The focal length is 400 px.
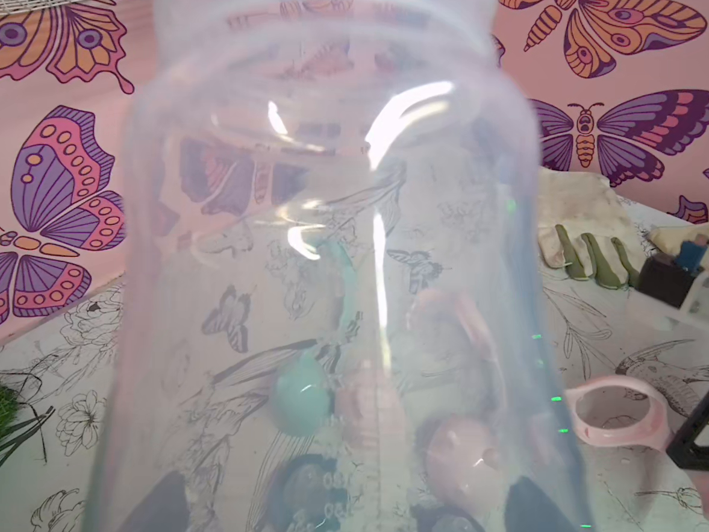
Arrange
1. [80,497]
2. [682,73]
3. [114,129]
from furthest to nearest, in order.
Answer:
1. [682,73]
2. [114,129]
3. [80,497]

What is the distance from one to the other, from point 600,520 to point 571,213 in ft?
1.327

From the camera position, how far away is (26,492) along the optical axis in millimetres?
359

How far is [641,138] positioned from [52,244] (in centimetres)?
83.4

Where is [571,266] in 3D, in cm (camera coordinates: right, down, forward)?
(28.3, 0.0, 53.6)

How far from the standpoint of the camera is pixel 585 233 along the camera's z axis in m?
0.576

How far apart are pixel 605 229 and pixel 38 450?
2.357 ft

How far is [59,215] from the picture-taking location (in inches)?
19.20

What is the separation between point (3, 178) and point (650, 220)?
2.744 feet

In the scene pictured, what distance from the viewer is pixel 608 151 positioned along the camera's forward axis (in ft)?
2.181

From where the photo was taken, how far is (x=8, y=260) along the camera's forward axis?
18.43 inches

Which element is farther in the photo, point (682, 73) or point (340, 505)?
point (682, 73)

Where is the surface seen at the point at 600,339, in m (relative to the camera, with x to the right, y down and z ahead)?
(0.275, 0.077, 0.463)

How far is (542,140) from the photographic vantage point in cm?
73.7

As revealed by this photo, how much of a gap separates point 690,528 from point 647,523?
3.2 centimetres

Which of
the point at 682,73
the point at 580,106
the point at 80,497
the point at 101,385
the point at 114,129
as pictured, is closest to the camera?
the point at 80,497

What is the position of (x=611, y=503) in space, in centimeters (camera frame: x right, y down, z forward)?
(21.4, 18.5, 34.5)

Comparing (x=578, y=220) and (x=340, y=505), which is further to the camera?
(x=578, y=220)

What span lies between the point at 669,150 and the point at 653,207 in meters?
0.089

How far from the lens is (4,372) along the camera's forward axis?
0.447 meters

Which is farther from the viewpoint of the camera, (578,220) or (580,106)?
(580,106)

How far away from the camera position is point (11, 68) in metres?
0.402

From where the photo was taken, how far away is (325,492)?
16.3 cm
